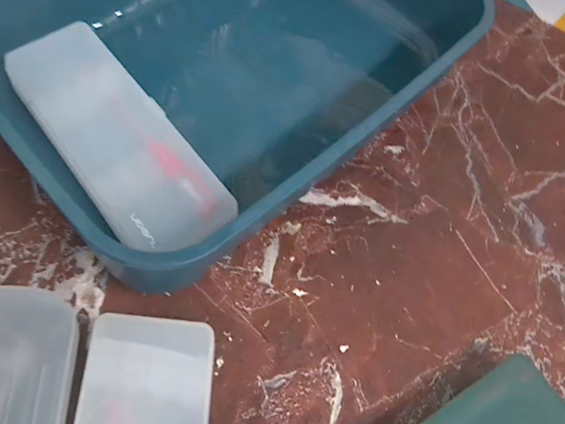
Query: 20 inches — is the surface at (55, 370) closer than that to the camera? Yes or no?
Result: Yes
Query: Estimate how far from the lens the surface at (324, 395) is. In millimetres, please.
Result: Close to 360 millimetres.
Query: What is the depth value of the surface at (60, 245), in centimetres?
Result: That's 37.4 centimetres.
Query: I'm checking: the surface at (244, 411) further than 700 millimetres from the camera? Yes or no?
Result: No
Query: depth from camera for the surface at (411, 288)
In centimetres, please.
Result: Depth: 40.3 centimetres.
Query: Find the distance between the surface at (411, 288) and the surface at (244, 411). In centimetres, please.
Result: Around 13.2 centimetres, point to point.
